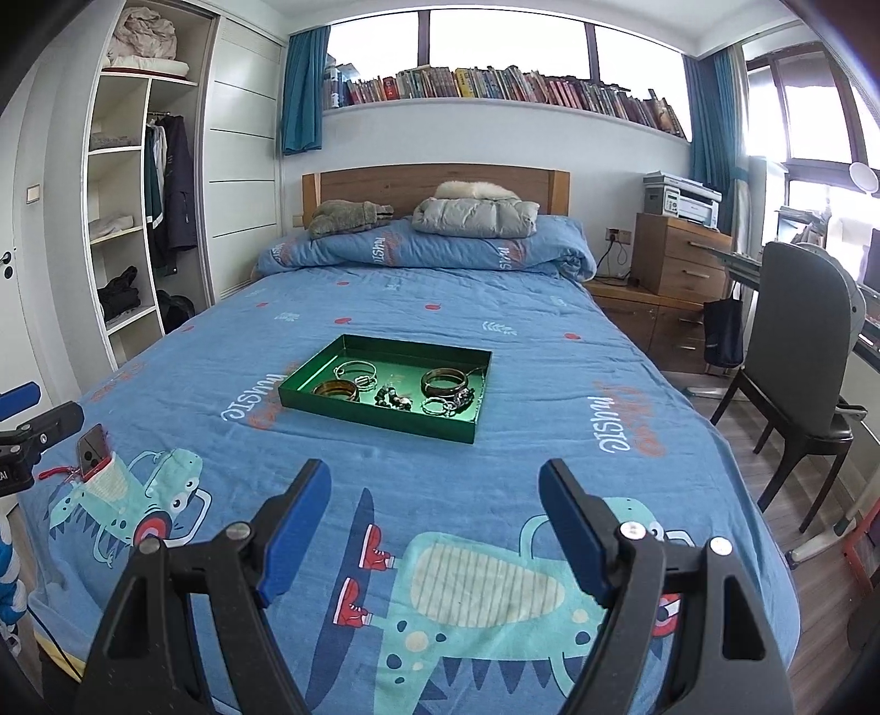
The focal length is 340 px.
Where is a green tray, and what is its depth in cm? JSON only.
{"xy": [401, 363], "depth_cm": 61.9}
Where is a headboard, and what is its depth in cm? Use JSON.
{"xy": [405, 185], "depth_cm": 170.7}
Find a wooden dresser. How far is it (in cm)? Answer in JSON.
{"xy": [664, 326], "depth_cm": 150.8}
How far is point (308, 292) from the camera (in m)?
1.110
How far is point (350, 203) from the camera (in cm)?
147.6
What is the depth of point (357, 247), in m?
1.419
